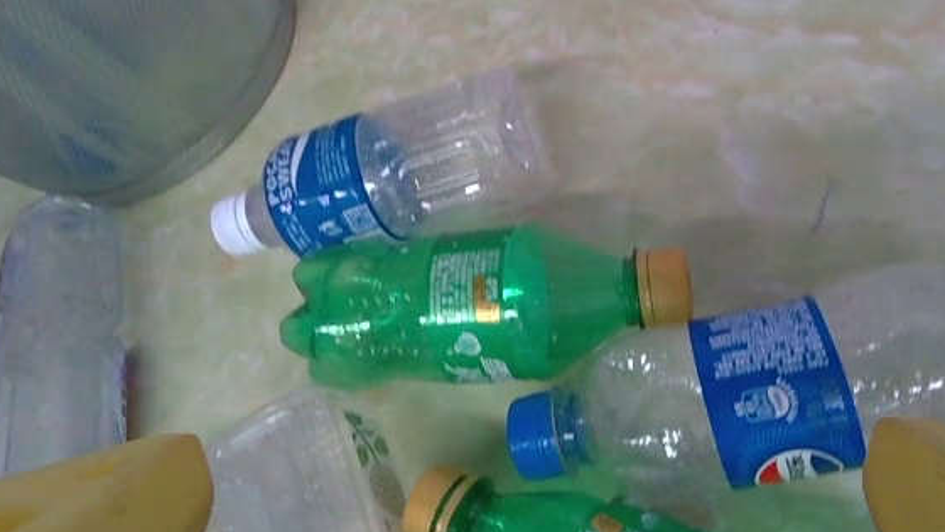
Scanning the photo from left to right, which object comes up first: the blue cap at (530,424) or the blue-capped bottle at (760,396)?
Answer:
The blue cap.
After setting the jaws for the green bottle at (515,301) and then reaching for the blue cap at (530,424), is the jaw gap too narrow or too wide?
Answer:
Too wide.
Compared with the blue cap at (530,424), is the green bottle at (515,301) the object that calls for a wider grip from the robot hand?
Answer:
Yes.
From the camera's view, does putting your hand on the right side of the blue-capped bottle at (760,396) and pushing move the blue-capped bottle at (760,396) toward the blue cap at (530,424)?
Answer:
Yes.
